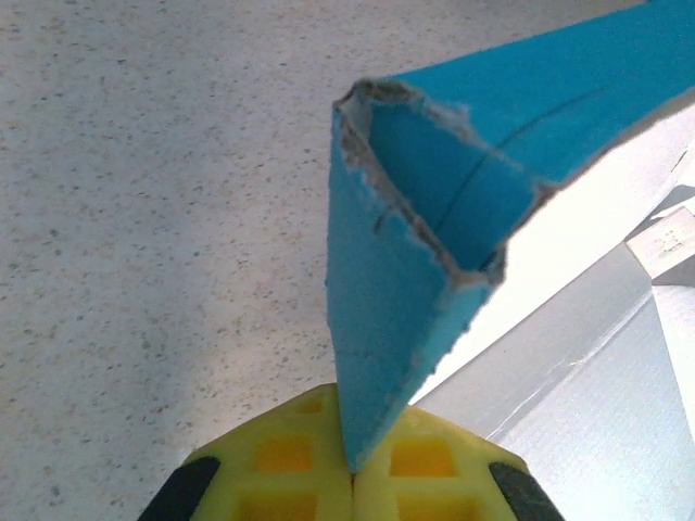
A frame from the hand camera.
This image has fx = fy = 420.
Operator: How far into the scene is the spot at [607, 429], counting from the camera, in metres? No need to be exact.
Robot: Roughly 0.19 m from the viewpoint.
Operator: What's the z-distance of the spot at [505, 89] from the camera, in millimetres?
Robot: Its depth is about 54 mm.
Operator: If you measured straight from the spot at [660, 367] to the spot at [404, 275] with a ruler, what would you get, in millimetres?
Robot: Roughly 224 mm.
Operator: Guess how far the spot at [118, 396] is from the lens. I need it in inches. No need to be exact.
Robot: Close to 10 in.
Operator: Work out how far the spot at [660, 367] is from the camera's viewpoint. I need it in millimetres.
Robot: 206 mm.
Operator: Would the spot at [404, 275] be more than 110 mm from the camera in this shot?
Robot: No.
